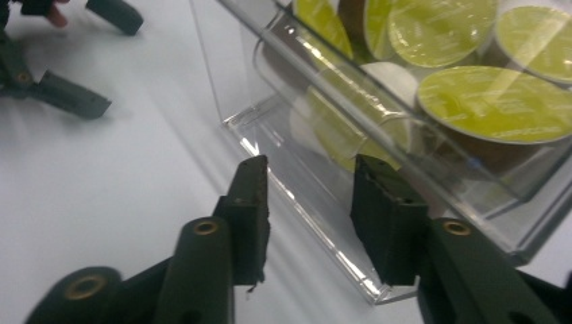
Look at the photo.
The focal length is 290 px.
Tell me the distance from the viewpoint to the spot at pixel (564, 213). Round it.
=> Approximately 7 cm.
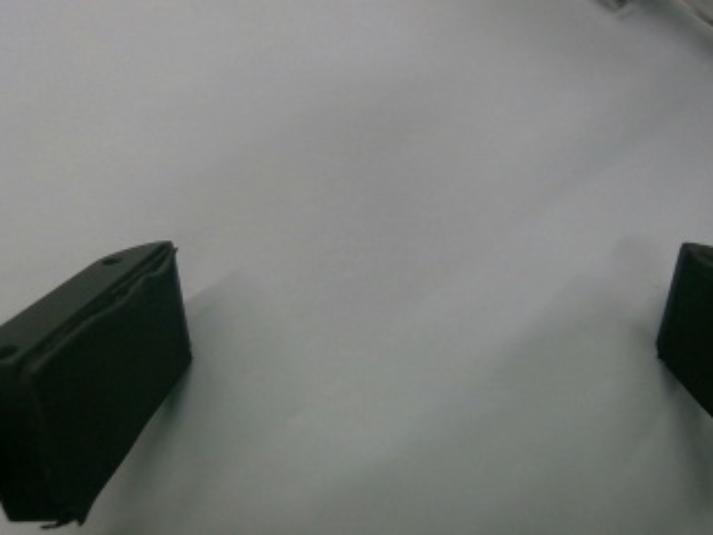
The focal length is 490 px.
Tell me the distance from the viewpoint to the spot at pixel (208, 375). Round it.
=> Approximately 9 cm.
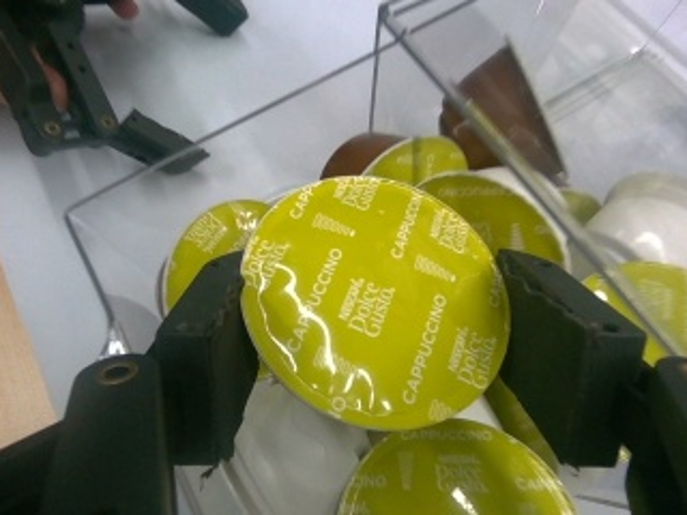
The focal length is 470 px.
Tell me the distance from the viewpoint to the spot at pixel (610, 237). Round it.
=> Approximately 14 cm.
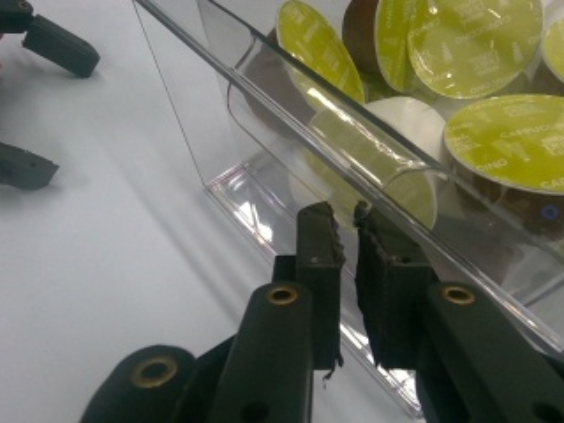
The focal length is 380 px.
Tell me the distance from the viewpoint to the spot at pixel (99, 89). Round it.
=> Approximately 28 cm.
